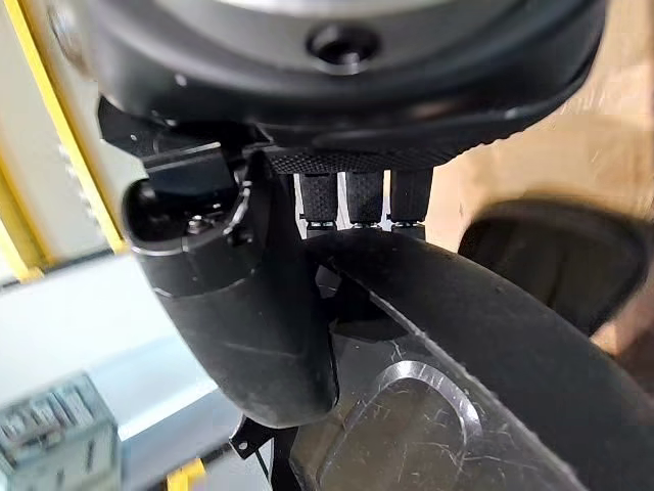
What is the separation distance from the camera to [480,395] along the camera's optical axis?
0.207ft

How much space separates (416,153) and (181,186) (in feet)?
0.187

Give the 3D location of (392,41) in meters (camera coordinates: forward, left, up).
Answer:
(0.044, -0.010, 0.030)

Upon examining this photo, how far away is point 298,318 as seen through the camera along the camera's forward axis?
74mm

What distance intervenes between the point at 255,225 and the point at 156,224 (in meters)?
0.021

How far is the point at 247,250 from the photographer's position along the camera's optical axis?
0.201ft

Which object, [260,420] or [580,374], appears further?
[260,420]

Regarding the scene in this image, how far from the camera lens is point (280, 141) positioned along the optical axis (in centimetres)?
6.0

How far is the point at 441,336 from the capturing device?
0.069 m

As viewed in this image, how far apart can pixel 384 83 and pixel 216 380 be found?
7.5 cm

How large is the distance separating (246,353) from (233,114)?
51 mm

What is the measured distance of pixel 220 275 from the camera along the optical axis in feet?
0.201

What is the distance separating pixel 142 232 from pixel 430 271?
0.221 feet

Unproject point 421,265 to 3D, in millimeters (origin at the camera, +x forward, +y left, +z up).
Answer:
(83, -26, -3)

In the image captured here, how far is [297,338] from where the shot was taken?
2.95 inches

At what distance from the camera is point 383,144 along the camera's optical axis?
2.43 inches

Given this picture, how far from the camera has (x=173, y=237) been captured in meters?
0.061

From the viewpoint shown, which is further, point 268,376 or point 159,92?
point 268,376

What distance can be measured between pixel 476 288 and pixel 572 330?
0.077 feet

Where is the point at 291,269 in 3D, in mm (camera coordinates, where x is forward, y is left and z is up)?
(71, 8, -3)

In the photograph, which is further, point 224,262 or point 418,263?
point 418,263
